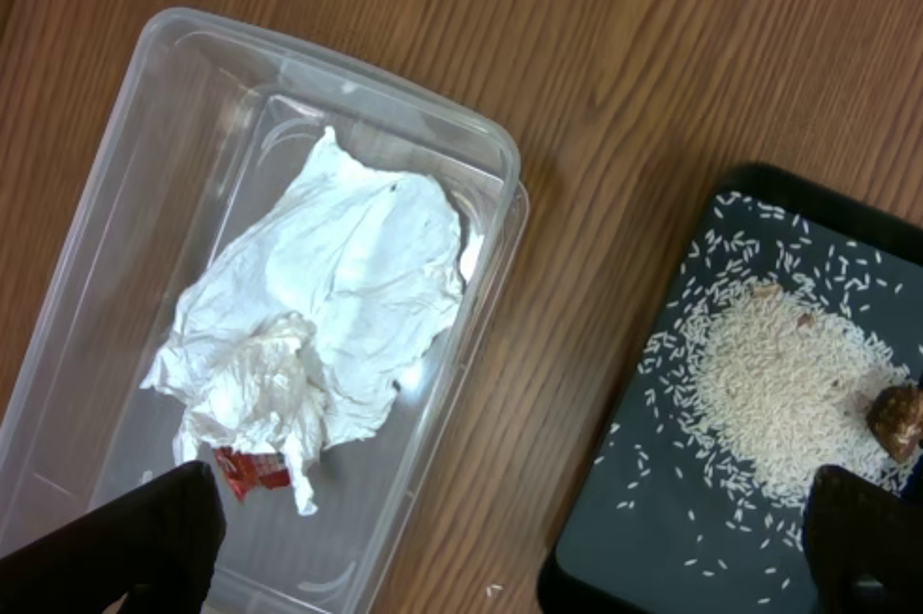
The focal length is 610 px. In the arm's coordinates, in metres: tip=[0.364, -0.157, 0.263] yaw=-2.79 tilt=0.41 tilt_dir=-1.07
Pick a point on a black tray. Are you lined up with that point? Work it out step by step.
Black tray: pixel (617, 569)
Going straight down, the gripper lands at: (542, 321)
Offset right in the picture ~ 0.046 m
Offset up in the picture ~ -0.148 m
Picture right, in the arm's axes = (cos(yaw), sin(yaw)) = (cos(-2.79), sin(-2.79)) = (-0.939, -0.344)
Picture up, in the arm's axes = (-sin(yaw), cos(yaw)) = (0.344, -0.939)
Move = offset right * picture right + offset up * picture up = 0.046 * (-0.939, -0.344) + (-0.148) * (0.344, -0.939) = (-0.094, 0.123) m
Goal = tip + move = (0.364, -0.157) + (-0.094, 0.123) = (0.270, -0.034) m
Distance to move = sqrt((-0.094)**2 + 0.123**2) = 0.155 m
Lined up (within 0.02 m)? 0.155 >= 0.02, so no
